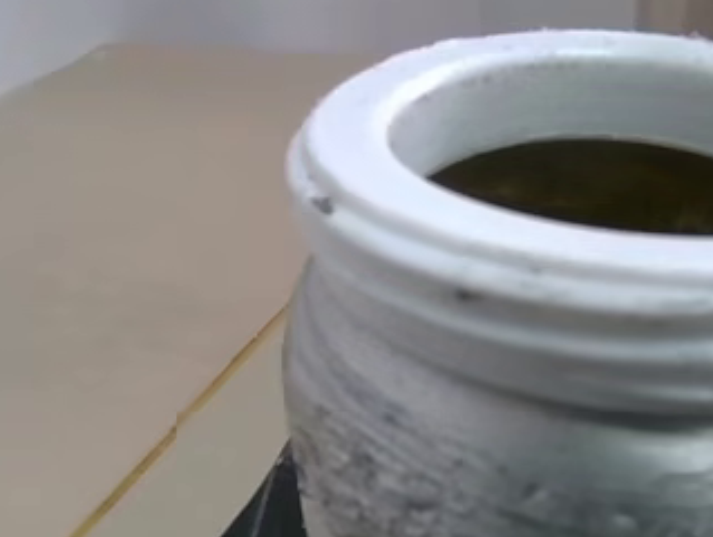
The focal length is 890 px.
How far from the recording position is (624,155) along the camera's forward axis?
6.8cm

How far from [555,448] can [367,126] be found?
0.079 feet

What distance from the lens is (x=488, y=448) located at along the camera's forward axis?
0.051m

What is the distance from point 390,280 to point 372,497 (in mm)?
14

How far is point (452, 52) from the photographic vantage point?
0.066 m

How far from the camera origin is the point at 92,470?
0.303 metres

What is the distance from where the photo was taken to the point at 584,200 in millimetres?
70

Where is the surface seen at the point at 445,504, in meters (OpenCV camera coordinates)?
(0.005, 0.014, 0.052)

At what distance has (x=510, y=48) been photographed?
65 mm

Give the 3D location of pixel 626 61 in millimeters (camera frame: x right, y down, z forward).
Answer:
(20, -15, 64)

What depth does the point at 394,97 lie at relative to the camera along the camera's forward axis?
6.2 centimetres

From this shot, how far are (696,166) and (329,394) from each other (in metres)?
0.033

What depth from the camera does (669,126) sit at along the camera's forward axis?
66 millimetres

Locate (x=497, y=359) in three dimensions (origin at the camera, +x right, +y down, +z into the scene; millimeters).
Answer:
(8, 5, 49)

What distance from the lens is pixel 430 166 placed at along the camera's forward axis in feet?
0.211
